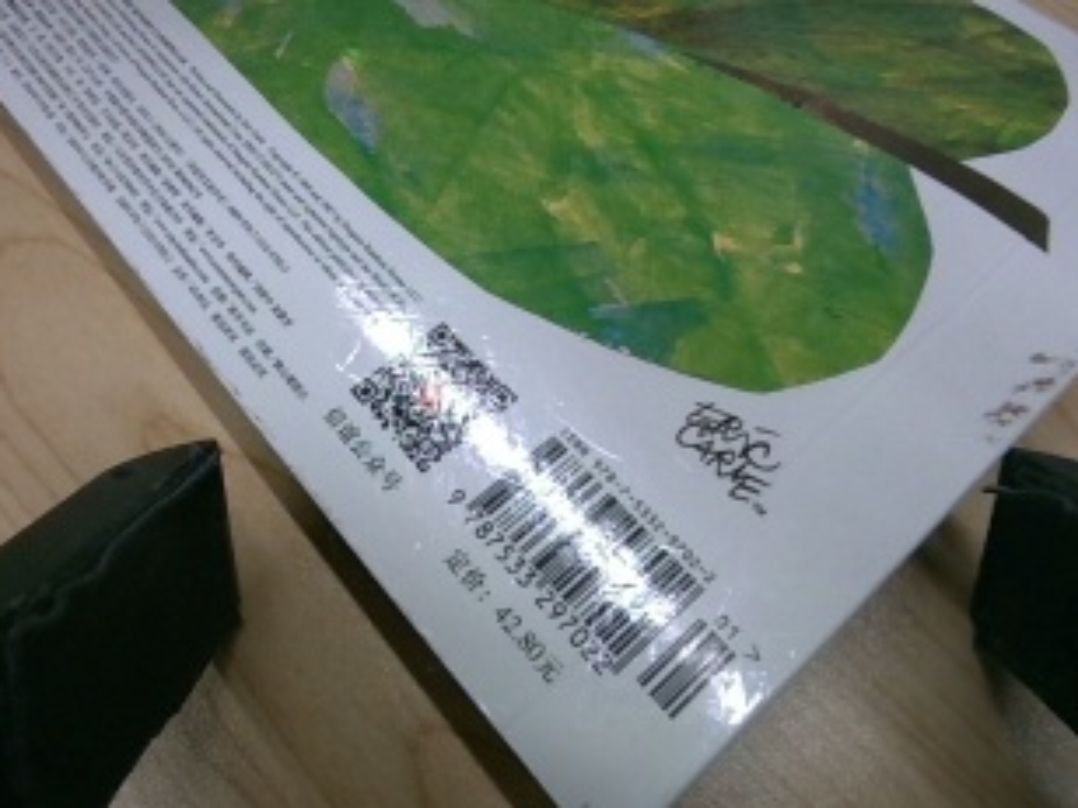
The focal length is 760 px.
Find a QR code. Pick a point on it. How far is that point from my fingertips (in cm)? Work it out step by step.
Where the fingertips would meet: at (593, 463), depth ≈ 11.2 cm
QR code: at (435, 390), depth ≈ 8.7 cm
Ahead = object depth - fingertip depth = 8.7 - 11.2 = -2.5 cm
Right of the fingertips ≈ -2.0 cm
Down from the fingertips ≈ -1.0 cm
Distance = √(ahead² + right² + down²) = √((-2.5)² + (-2.0)² + (-1.0)²) = 3.4 cm
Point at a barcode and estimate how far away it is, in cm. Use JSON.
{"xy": [691, 659], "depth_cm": 7.3}
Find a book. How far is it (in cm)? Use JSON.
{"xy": [635, 278], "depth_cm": 9.1}
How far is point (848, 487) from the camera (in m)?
0.08
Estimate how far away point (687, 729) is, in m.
0.07
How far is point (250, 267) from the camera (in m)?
0.11
